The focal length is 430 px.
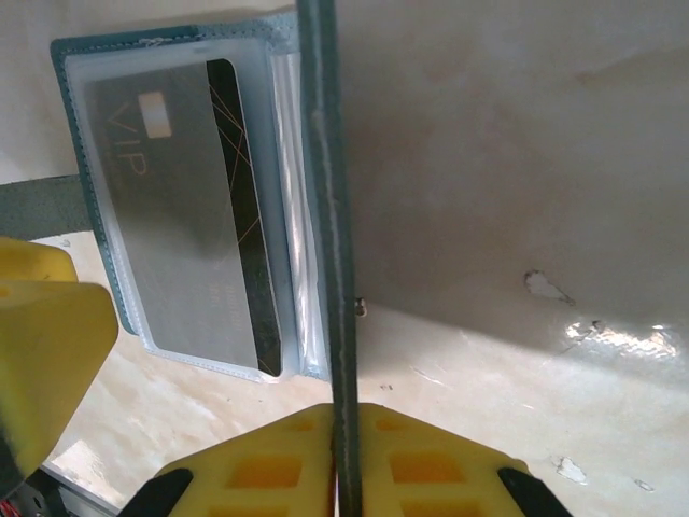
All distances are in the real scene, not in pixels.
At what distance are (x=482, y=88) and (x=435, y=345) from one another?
0.066 meters

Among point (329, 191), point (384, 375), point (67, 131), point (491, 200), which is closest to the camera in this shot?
point (329, 191)

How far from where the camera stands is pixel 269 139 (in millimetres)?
104

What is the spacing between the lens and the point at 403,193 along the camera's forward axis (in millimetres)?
105

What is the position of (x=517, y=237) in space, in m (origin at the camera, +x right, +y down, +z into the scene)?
(0.040, -0.006, 0.097)

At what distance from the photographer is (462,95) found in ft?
0.298

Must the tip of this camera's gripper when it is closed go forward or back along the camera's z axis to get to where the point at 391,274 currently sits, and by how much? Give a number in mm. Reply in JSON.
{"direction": "forward", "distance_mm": 21}

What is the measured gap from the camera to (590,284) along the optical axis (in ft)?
0.308

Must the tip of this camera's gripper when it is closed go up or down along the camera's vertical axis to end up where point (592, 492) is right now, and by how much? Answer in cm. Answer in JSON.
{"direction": "down", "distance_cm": 2.7}

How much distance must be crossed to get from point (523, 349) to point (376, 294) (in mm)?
41

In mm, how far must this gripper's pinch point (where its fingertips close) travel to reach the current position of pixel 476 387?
43

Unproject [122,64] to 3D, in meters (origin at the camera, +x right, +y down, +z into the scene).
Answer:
(-0.060, -0.054, 0.114)

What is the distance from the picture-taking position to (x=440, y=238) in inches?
4.14

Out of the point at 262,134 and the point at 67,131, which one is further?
the point at 67,131

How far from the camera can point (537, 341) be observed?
104 millimetres

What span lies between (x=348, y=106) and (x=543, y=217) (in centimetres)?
5.2

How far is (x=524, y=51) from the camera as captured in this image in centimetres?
8.3

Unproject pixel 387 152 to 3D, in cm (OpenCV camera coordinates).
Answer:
(1.0, -2.7, 10.3)

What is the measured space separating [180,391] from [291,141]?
0.126 m

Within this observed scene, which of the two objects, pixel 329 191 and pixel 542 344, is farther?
pixel 542 344

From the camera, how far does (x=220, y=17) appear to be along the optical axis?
0.108m

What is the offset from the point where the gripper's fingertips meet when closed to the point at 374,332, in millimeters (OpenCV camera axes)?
(8, -15, 31)

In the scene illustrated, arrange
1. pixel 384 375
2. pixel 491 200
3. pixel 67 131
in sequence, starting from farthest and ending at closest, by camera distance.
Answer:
pixel 67 131 > pixel 384 375 > pixel 491 200

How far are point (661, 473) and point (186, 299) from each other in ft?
0.451

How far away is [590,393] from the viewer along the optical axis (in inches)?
4.06

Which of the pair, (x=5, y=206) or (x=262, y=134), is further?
(x=5, y=206)

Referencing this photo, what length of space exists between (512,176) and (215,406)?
0.143 metres
